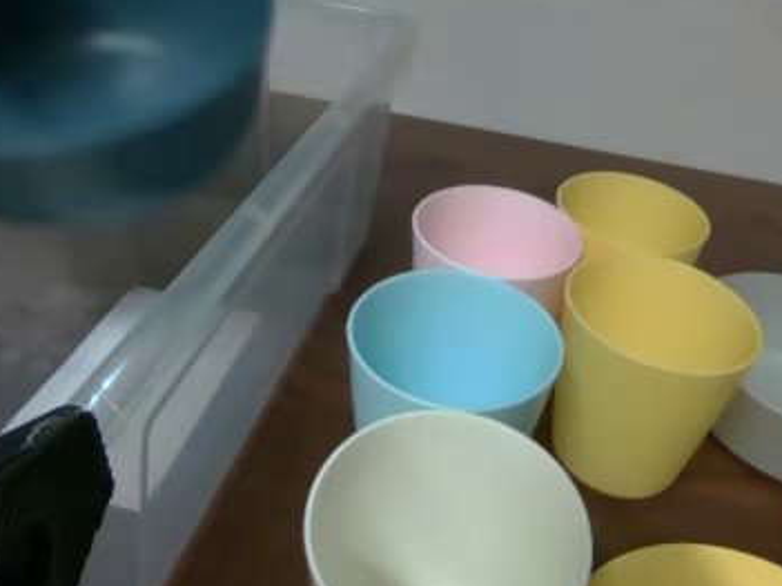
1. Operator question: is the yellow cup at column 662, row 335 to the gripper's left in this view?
No
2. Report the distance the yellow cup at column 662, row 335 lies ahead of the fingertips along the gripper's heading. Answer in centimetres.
Around 19.9 centimetres
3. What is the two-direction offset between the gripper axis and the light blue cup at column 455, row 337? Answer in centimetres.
Right 0.5 centimetres and down 9.9 centimetres
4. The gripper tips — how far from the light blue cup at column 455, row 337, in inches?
Around 7.9 inches
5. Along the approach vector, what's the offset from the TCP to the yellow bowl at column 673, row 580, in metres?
Around 0.089 metres
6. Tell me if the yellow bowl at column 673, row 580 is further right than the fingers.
Yes
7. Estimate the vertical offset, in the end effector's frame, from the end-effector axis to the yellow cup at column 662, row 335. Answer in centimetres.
Down 11.3 centimetres
